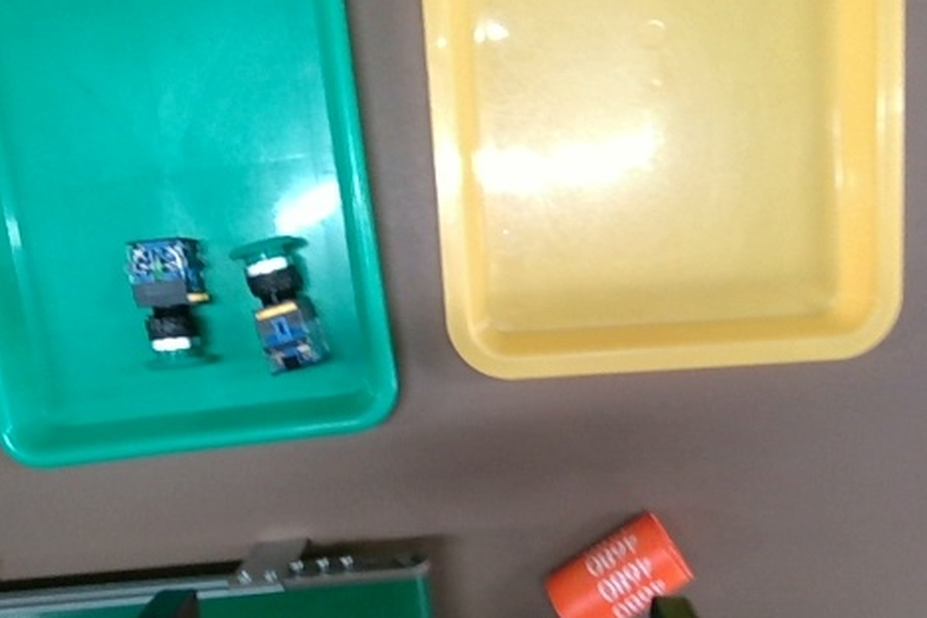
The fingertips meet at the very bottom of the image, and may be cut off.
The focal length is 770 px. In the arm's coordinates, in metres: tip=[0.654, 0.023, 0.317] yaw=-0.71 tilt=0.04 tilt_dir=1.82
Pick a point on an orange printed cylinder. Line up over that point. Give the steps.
Orange printed cylinder: pixel (607, 589)
Going straight down, the gripper lands at: (478, 384)
Gap right in the image ~ 0.077 m
Gap up in the image ~ -0.121 m
Image right, in the arm's axes = (cos(yaw), sin(yaw)) = (cos(-0.71), sin(-0.71)) = (0.758, -0.652)
Image up, in the arm's axes = (-sin(yaw), cos(yaw)) = (0.652, 0.758)
Move = gap right * image right + gap up * image up = 0.077 * (0.758, -0.652) + (-0.121) * (0.652, 0.758) = (-0.021, -0.142) m
Goal = tip + move = (0.654, 0.023) + (-0.021, -0.142) = (0.633, -0.119) m
Length of the move = sqrt((-0.021)**2 + (-0.142)**2) = 0.144 m
Lined up to begin with (within 0.02 m)? 0.144 >= 0.02, so no
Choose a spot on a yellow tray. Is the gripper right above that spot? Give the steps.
Yellow tray: pixel (668, 34)
Going straight down, the gripper lands at: (478, 384)
Gap right in the image ~ 0.115 m
Gap up in the image ~ 0.208 m
Image right, in the arm's axes = (cos(yaw), sin(yaw)) = (cos(-0.71), sin(-0.71)) = (0.758, -0.652)
Image up, in the arm's axes = (-sin(yaw), cos(yaw)) = (0.652, 0.758)
Move = gap right * image right + gap up * image up = 0.115 * (0.758, -0.652) + 0.208 * (0.652, 0.758) = (0.223, 0.083) m
Goal = tip + move = (0.654, 0.023) + (0.223, 0.083) = (0.877, 0.106) m
Length of the move = sqrt(0.223**2 + 0.083**2) = 0.238 m
Lined up (within 0.02 m)? 0.238 >= 0.02, so no
